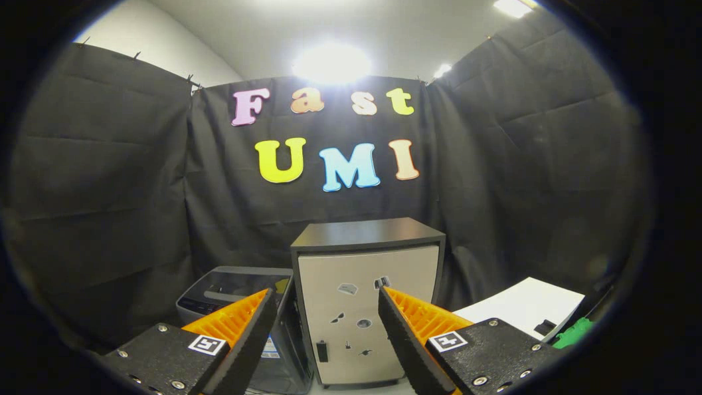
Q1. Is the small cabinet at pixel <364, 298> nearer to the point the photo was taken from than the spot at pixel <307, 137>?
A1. yes

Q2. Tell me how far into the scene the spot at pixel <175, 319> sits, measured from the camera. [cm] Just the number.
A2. 69.3

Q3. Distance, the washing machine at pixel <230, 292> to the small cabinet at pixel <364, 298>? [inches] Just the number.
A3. 21.0

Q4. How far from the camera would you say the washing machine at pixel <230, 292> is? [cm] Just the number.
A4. 67.1

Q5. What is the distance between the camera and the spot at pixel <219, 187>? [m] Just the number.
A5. 1.120

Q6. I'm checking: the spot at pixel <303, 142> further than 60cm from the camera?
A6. yes

